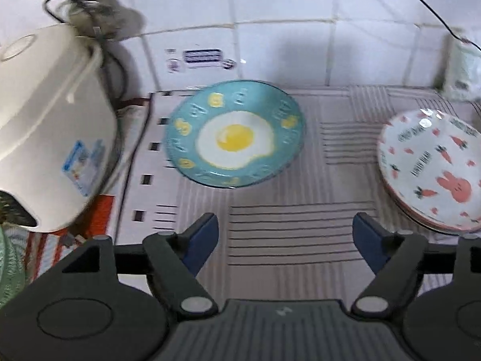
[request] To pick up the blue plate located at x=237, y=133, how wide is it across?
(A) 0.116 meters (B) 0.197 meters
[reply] B
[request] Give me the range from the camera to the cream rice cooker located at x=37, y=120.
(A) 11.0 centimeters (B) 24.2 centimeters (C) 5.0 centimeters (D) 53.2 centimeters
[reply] B
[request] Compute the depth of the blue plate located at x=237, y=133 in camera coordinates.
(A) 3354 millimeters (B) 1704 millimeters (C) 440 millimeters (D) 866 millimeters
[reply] C
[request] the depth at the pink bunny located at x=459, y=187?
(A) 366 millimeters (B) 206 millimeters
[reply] A
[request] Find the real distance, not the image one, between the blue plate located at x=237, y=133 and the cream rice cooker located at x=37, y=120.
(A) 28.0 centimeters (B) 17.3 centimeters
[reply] A
